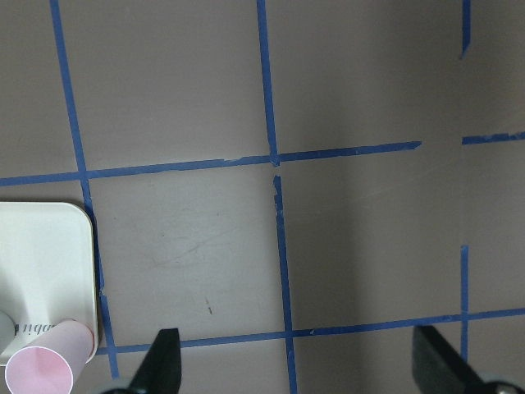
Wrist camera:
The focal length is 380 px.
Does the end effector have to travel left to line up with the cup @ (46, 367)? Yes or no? Yes
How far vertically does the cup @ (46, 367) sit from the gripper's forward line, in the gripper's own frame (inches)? 6.8 inches down
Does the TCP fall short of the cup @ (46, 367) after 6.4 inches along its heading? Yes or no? Yes
